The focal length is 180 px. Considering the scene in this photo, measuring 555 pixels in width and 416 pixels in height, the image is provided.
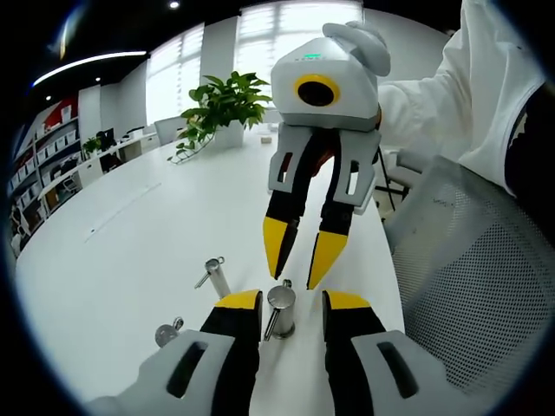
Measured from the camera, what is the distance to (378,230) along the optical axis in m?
0.291

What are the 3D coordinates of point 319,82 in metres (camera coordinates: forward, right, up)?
(0.085, 0.017, 0.073)

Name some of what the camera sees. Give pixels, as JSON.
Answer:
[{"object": "grey mesh chair", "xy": [477, 285]}, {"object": "potted plant", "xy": [227, 104]}]

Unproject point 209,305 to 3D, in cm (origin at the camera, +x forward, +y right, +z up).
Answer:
(16.5, -8.6, -10.2)

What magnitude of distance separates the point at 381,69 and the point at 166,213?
1.285ft

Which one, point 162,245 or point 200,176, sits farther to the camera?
point 200,176

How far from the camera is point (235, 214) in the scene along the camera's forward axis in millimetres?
315

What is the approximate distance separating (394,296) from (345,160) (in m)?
0.172

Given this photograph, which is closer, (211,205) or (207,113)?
(211,205)

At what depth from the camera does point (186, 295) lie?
0.171 meters

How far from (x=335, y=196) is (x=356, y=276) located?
0.439 ft

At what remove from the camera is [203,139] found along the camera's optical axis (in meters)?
0.653

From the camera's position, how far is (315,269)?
4.98 inches

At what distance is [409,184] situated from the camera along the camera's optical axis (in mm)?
1328

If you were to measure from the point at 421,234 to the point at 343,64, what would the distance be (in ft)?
0.832

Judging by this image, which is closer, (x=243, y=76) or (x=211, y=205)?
(x=211, y=205)

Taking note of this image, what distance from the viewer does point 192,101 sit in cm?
234.9

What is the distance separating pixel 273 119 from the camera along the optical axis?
2.154 m
